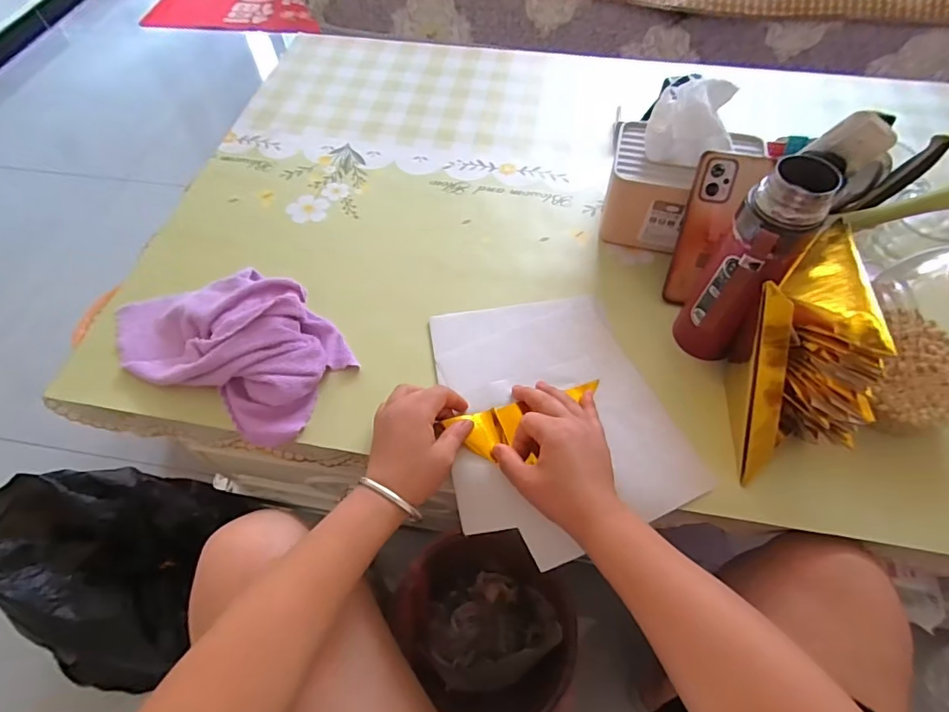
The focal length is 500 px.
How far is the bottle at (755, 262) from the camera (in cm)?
46.4
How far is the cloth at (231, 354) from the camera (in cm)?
54.2
